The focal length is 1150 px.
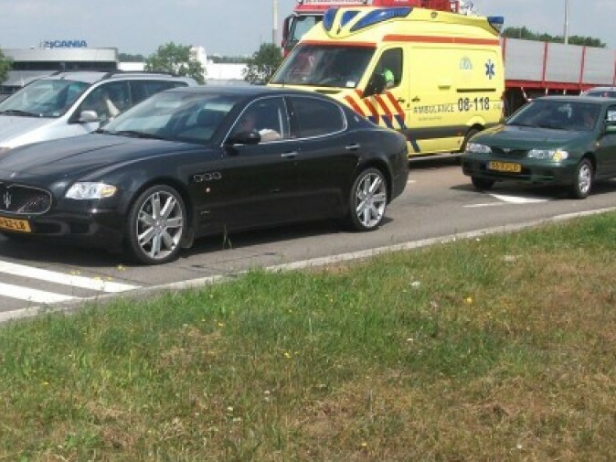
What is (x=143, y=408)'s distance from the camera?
5.25 meters

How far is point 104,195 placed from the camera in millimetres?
9812

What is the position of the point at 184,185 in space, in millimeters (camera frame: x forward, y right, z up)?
(10412, -1128, 416)

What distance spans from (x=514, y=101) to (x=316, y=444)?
906 inches

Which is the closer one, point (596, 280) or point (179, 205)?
point (596, 280)

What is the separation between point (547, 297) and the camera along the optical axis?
26.1 ft

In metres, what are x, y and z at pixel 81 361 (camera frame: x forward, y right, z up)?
(5.88, -1.17, -0.68)

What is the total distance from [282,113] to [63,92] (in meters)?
4.86

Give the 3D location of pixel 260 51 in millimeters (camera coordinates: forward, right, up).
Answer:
(37719, -1549, 5903)

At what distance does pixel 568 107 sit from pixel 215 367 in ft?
44.9

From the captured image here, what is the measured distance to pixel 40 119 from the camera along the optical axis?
1457 cm

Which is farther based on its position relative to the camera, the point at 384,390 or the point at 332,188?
the point at 332,188

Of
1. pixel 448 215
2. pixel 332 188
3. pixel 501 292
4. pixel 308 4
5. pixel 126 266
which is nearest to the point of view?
pixel 501 292

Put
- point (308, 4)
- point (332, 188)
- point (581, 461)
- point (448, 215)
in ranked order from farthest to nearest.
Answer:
1. point (308, 4)
2. point (448, 215)
3. point (332, 188)
4. point (581, 461)

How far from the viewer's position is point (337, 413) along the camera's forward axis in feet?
17.6

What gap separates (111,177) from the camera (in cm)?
991

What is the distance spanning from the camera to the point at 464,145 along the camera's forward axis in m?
21.1

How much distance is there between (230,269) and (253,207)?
1.11 m

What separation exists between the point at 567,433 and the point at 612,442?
0.65 feet

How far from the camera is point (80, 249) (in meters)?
11.1

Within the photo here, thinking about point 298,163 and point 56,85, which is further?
point 56,85

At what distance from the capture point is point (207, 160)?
1067 centimetres

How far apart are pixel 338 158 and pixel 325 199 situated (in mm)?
462
